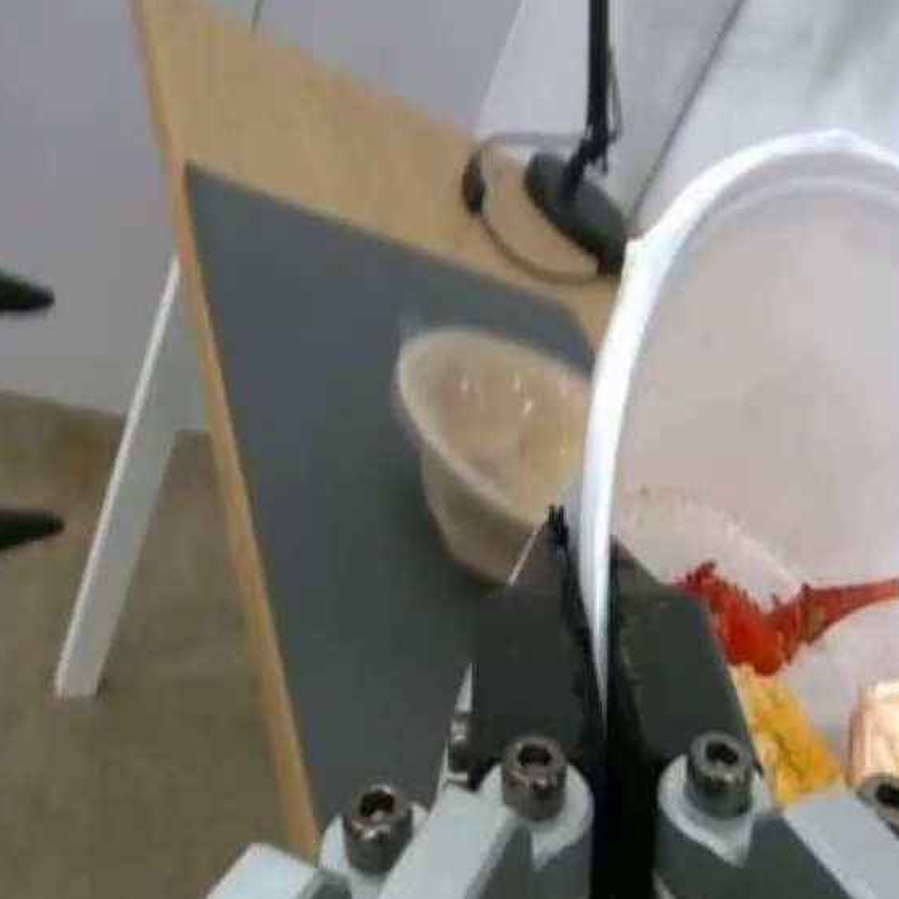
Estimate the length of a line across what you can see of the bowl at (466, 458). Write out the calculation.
True span ≈ 13.3 cm
Endpoints: (437, 522), (518, 344)
Span in the image = √((518 - 437)² + (522 - 344)²) = 196 px
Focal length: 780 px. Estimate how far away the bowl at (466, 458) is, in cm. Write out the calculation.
Distance = focal length · true span / span in the image = 780 · 13.3 / 196 = 52.9 cm
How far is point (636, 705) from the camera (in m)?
0.100
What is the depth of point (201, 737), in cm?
121.7
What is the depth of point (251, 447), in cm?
50.1
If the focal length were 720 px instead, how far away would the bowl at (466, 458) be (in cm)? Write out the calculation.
Distance = focal length · true span / span in the image = 720 · 13.3 / 196 = 48.9 cm
